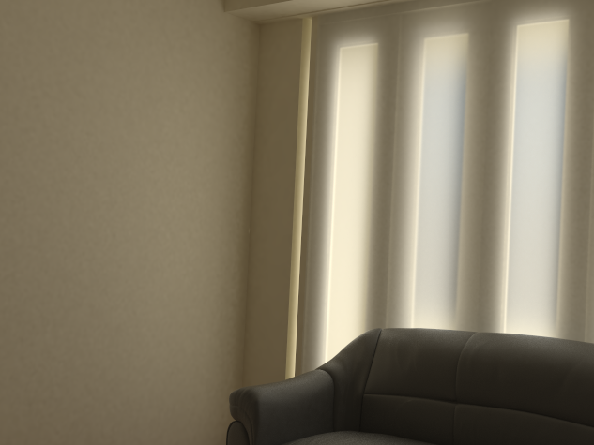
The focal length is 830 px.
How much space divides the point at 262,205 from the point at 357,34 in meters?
1.18

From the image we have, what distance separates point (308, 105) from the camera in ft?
15.9

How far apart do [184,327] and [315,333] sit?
0.74m

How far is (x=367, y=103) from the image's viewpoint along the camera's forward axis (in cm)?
454

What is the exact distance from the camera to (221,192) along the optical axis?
4938mm

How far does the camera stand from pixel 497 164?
3.99 meters

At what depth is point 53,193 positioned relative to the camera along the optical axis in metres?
4.12

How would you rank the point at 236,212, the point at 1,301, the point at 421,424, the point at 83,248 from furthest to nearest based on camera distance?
the point at 236,212
the point at 83,248
the point at 1,301
the point at 421,424

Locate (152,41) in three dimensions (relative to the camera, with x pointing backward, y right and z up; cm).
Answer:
(-453, -77, 97)

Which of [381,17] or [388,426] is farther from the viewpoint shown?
[381,17]

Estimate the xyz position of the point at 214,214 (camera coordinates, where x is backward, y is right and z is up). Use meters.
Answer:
(-4.90, -0.48, 0.05)

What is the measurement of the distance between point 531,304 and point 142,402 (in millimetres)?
2135

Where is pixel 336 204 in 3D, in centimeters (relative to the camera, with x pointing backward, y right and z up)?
(-465, 22, 10)

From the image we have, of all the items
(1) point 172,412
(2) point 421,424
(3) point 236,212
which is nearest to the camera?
(2) point 421,424

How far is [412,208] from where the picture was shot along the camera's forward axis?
431 cm

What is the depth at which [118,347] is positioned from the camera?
14.5 ft

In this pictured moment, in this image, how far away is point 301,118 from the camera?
16.1 ft

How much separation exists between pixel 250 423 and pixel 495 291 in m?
1.33

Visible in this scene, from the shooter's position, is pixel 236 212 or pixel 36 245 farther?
pixel 236 212

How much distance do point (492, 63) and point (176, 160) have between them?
1.80 meters

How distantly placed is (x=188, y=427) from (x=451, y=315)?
5.56ft

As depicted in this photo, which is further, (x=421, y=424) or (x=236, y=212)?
(x=236, y=212)

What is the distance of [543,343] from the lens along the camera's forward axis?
3.50 metres
